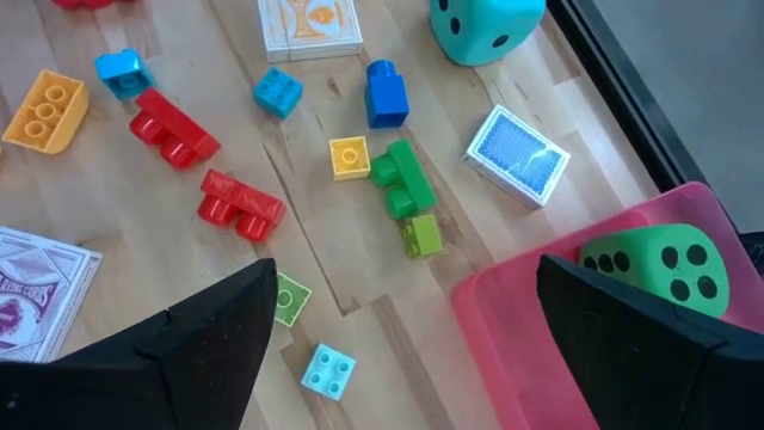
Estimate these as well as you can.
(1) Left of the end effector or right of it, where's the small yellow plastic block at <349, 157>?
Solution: left
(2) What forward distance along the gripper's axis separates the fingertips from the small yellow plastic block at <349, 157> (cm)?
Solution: 24.4 cm
